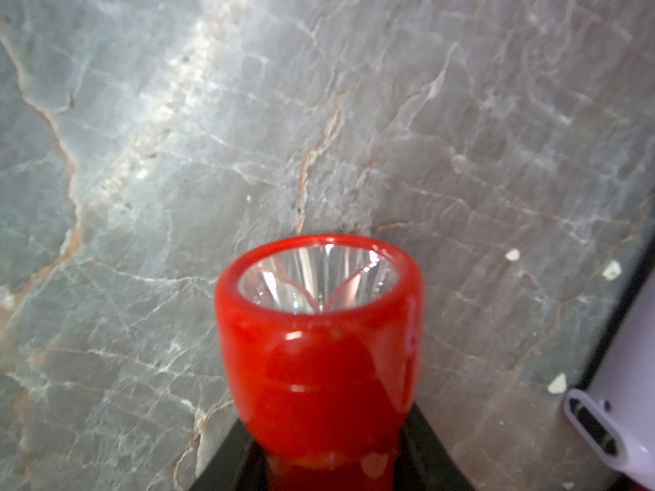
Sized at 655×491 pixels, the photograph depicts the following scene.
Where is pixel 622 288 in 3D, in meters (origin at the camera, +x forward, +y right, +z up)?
(0.110, 0.116, -0.016)

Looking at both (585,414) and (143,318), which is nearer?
(143,318)

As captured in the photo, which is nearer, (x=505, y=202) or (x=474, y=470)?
(x=505, y=202)

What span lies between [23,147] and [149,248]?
0.122 feet

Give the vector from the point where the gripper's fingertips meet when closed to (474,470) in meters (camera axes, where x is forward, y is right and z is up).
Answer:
(0.028, 0.065, -0.044)

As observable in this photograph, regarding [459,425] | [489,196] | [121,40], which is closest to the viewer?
[121,40]

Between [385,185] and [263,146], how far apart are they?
0.038m

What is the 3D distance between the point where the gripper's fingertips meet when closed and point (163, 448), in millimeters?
61

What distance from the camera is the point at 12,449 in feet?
0.295

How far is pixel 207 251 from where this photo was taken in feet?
0.272

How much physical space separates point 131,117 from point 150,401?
0.083m

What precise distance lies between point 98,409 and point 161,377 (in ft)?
0.075

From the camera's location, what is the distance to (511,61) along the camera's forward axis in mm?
81

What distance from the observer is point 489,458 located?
0.123 meters

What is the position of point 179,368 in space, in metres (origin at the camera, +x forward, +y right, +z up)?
(0.091, -0.049, -0.038)

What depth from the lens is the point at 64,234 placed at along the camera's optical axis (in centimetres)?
7.6

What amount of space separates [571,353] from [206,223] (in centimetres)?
14.8

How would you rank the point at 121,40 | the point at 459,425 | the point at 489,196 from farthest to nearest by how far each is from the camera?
the point at 459,425 → the point at 489,196 → the point at 121,40

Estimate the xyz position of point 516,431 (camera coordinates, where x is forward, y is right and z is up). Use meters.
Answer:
(0.121, 0.082, -0.075)

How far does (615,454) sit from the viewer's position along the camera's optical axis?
0.098m

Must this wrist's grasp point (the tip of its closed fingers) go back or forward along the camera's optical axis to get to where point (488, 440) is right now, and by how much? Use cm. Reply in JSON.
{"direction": "forward", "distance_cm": 2.4}

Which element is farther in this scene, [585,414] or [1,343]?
[585,414]

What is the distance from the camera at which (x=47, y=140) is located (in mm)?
70

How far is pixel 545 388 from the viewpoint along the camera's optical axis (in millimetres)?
118

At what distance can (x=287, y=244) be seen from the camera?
0.084 metres

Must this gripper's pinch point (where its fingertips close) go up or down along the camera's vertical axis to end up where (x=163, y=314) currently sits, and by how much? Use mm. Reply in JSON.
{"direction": "up", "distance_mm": 29}

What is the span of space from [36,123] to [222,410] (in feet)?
0.313
